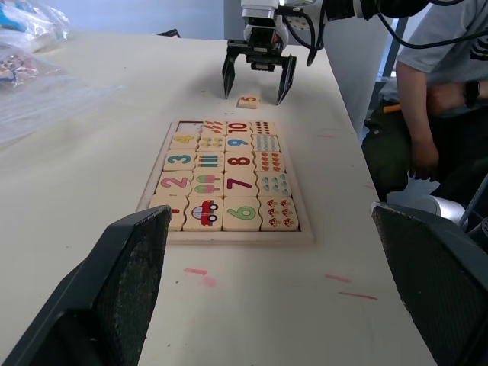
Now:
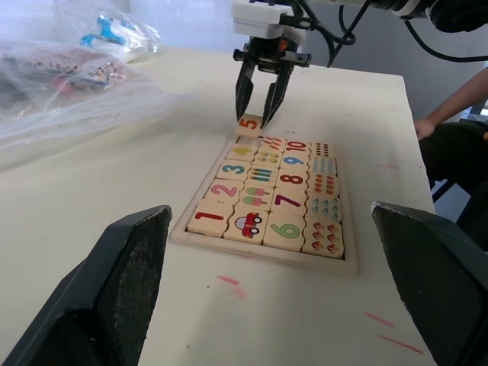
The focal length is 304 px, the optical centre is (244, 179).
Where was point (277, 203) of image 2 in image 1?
[229, 187]
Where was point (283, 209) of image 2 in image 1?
[236, 192]
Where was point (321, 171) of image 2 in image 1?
[265, 149]
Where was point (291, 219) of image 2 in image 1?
[246, 201]
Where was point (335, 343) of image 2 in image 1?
[305, 308]
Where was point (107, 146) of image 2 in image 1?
[34, 153]
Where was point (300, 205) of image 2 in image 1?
[252, 186]
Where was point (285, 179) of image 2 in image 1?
[233, 162]
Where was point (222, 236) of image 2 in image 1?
[181, 229]
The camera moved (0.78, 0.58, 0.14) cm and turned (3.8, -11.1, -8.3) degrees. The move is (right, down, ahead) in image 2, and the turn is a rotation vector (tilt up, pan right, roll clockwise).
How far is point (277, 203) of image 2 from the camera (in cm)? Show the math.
In image 1: (229, 187)
Lens distortion: small
With the camera's turn undone = (229, 187) rotated by (-3.8, 11.1, 8.3) degrees = (286, 209)
Disparity in x = 286 - 277 = 9 px, too small to triangulate
Depth by eye ≈ 25.4 cm
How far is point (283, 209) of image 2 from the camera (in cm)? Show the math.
In image 1: (236, 192)
Lens distortion: small
With the camera's turn undone = (236, 192) rotated by (-3.8, 11.1, 8.3) degrees = (292, 216)
Disparity in x = 292 - 283 = 9 px, too small to triangulate
Depth by eye ≈ 24.8 cm
